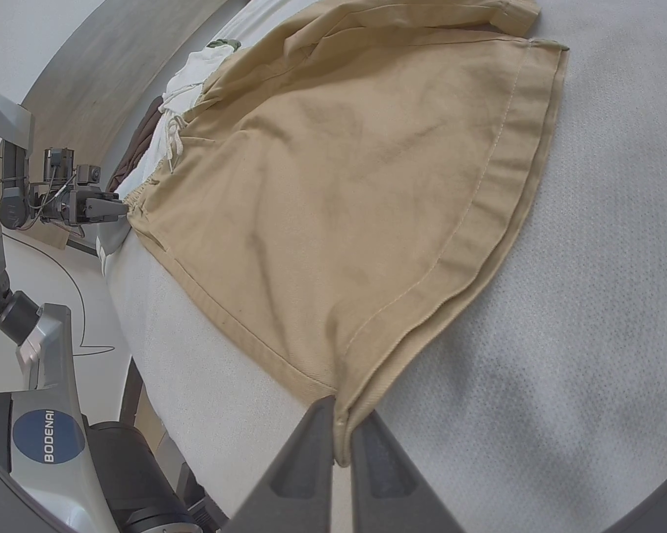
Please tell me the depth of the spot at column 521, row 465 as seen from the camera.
Looks like 63 millimeters.
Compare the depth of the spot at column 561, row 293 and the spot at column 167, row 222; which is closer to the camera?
The spot at column 561, row 293, it seems.
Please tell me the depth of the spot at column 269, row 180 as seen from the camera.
Somewhere near 180 millimeters.
